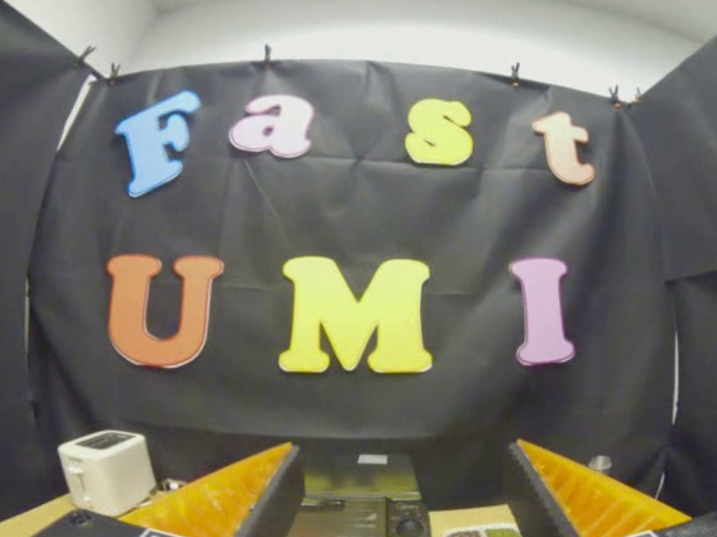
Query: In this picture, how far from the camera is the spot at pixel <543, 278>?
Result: The spot at pixel <543, 278> sits about 0.932 meters away.
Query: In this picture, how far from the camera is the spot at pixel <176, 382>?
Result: The spot at pixel <176, 382> sits about 0.858 meters away.
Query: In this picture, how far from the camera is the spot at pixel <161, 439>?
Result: The spot at pixel <161, 439> sits about 0.815 meters away.
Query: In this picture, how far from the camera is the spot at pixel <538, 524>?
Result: The spot at pixel <538, 524> sits about 0.087 meters away.
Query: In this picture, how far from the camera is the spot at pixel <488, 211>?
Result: The spot at pixel <488, 211> sits about 0.998 meters away.
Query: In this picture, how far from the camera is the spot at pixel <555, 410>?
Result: The spot at pixel <555, 410> sits about 0.853 meters away.
